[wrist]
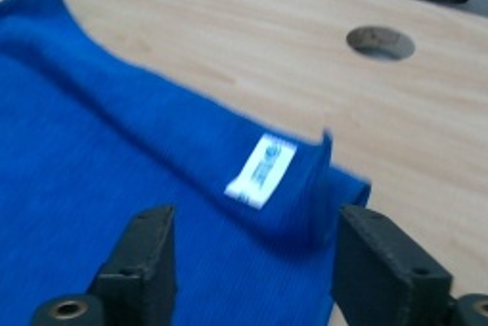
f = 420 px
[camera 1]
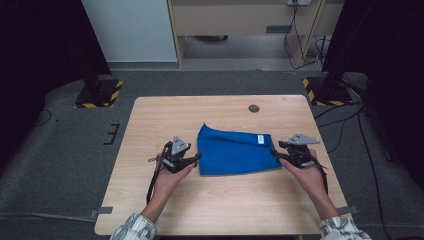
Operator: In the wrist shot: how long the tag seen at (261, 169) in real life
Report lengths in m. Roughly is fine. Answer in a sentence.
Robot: I'd say 0.04 metres.
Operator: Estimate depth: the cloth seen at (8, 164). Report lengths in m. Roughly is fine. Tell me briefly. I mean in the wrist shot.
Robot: Roughly 0.22 metres from the viewpoint.
